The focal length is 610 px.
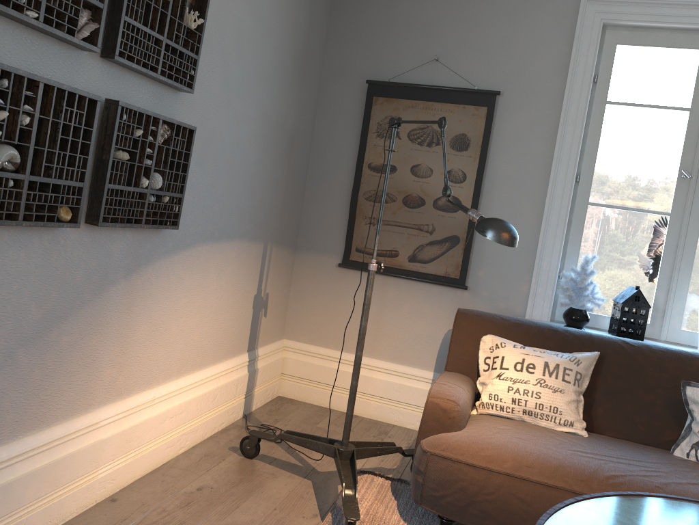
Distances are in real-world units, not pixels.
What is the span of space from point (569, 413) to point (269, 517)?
1303 millimetres

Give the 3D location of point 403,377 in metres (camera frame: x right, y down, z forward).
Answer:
(0.32, 0.71, 3.62)

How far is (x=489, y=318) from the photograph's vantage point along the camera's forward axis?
9.58 feet

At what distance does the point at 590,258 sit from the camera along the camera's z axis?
3.17 m

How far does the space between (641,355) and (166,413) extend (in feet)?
6.91

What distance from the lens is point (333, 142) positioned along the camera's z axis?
3.74 metres

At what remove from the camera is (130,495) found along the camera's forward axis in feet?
7.68

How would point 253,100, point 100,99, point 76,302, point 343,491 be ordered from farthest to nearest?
point 253,100, point 343,491, point 76,302, point 100,99

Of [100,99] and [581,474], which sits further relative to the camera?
[581,474]

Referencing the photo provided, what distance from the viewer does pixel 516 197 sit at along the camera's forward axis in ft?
11.2

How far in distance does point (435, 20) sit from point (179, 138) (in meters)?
1.93

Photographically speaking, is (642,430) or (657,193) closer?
(642,430)

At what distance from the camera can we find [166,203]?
91.5 inches

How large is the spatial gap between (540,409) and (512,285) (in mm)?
1005

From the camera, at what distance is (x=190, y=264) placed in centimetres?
267

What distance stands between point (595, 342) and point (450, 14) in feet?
6.62

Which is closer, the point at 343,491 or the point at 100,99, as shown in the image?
the point at 100,99

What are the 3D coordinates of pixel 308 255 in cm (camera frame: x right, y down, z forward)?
(-26, -2, 380)

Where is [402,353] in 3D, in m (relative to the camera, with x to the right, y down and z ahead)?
(0.32, 0.57, 3.64)

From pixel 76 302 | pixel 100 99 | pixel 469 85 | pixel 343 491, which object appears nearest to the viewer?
pixel 100 99

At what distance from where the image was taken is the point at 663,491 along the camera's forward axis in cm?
209

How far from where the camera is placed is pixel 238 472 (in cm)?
268

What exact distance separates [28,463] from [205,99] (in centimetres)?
152
